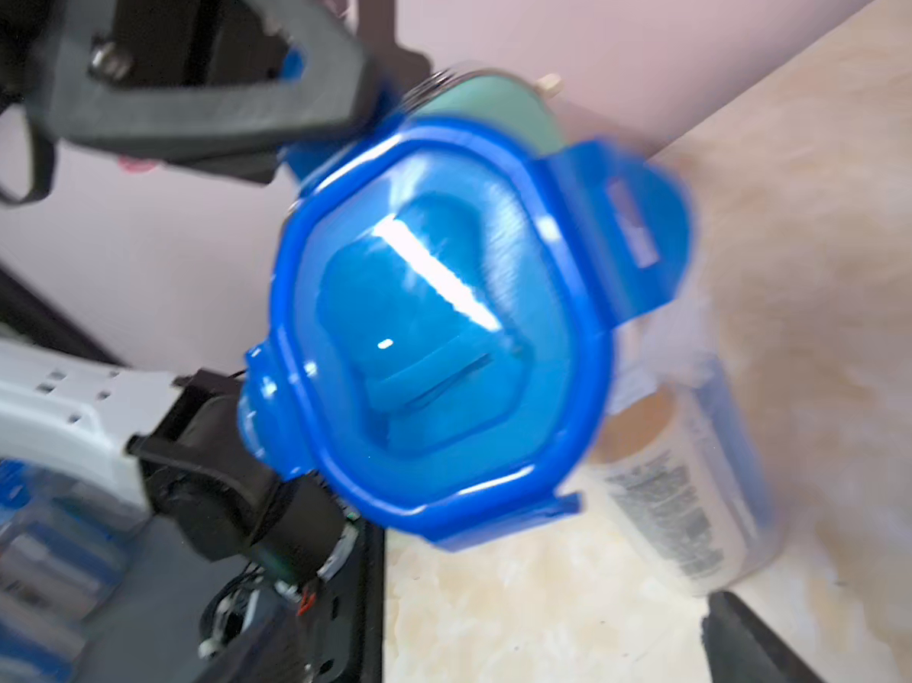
- viewer distance to the blue clip lid located at (x=439, y=323): 0.107 m.
- the tan-capped bottle located at (x=685, y=481) left/right of gripper: Right.
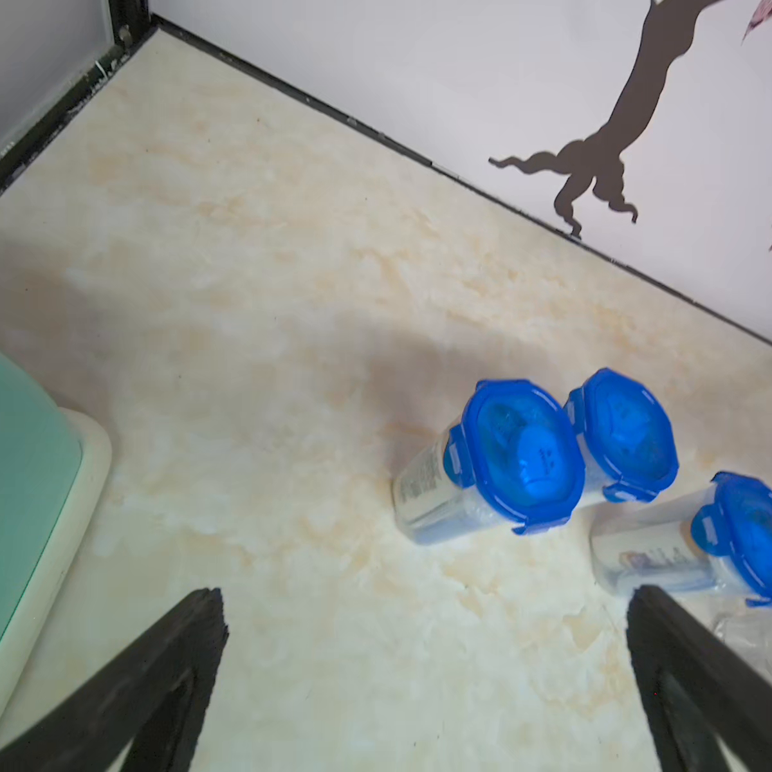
- viewer distance to the toiletry kits located at (x=422, y=487): 0.299 m.
